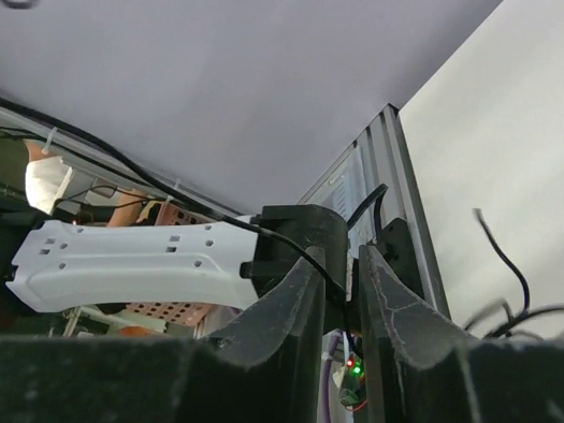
Along the viewing direction, how far away is the spot at (x=248, y=143)? 68 centimeters
distance from camera to the spot at (x=445, y=246)? 40 centimeters
How far apart are the spot at (x=100, y=28) and the spot at (x=338, y=236) in real space, point to point? 41 centimeters
Which of the spot at (x=381, y=262) or the spot at (x=142, y=244) is the shorter distance from the camera? The spot at (x=381, y=262)
Depth to the spot at (x=494, y=329), please. 32 centimeters
The spot at (x=100, y=28) vs the spot at (x=338, y=236): is the first one nearer the camera? Return a boolean. False
What's the straight distance from the spot at (x=142, y=244) over to the spot at (x=494, y=329)? 27 centimeters
